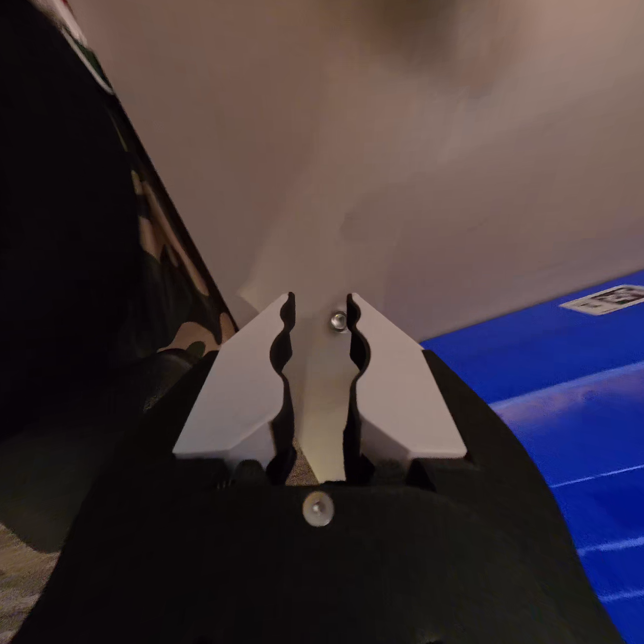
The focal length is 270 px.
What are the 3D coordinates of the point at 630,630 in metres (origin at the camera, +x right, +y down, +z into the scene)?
(0.200, 0.200, 0.175)

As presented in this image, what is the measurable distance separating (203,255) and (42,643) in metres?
0.200

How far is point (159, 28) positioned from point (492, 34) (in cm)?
20.0

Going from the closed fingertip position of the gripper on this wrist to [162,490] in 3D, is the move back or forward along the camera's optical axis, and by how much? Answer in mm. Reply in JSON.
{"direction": "back", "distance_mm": 97}

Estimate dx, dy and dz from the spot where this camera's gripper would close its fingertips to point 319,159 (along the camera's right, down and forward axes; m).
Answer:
(-0.002, -0.095, 0.031)

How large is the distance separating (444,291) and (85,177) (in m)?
0.254

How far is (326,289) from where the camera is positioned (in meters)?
0.212

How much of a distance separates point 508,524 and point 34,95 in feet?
0.878

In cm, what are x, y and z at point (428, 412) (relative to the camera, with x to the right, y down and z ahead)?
(2.8, 2.4, 7.2)

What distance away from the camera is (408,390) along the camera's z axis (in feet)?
0.258

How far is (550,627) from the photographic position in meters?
0.038

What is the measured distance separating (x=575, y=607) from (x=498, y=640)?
16mm

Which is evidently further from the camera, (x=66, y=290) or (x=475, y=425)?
(x=66, y=290)

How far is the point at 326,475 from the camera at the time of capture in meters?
0.270

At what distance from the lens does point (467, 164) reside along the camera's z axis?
0.595 ft

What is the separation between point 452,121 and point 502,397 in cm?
17.2

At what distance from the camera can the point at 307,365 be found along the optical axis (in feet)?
0.765

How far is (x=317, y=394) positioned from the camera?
0.241 meters

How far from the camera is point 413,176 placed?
0.185 m

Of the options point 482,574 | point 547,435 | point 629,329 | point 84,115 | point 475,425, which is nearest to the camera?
point 482,574

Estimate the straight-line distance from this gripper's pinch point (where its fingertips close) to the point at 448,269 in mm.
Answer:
110

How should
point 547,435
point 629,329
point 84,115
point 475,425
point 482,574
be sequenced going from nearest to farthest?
point 482,574 < point 475,425 < point 629,329 < point 84,115 < point 547,435

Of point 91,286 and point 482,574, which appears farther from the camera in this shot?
point 91,286

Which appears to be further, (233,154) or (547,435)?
(547,435)

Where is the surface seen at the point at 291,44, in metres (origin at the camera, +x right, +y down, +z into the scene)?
(-0.019, -0.169, 0.165)

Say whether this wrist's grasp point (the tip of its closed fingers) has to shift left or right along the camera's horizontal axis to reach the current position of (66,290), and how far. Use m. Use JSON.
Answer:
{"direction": "left", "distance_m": 0.164}

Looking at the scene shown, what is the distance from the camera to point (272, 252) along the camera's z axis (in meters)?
0.204
